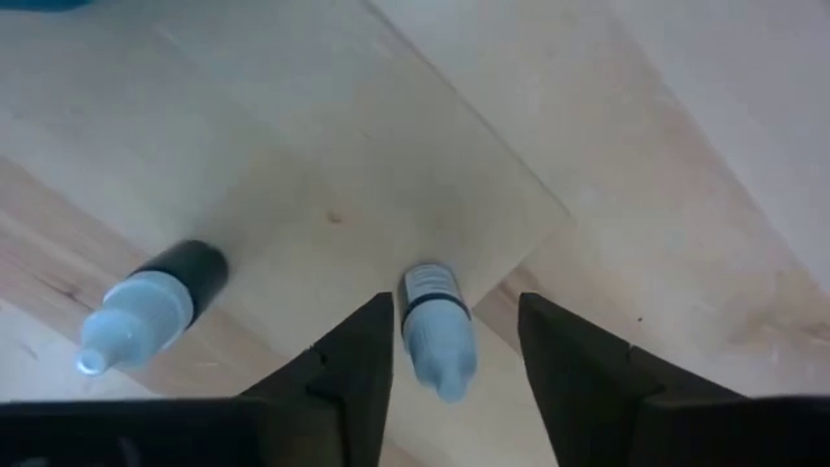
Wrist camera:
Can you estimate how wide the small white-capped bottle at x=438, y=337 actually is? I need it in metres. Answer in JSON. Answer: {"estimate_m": 0.017}
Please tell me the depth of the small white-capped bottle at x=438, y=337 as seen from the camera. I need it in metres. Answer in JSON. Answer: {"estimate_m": 0.098}
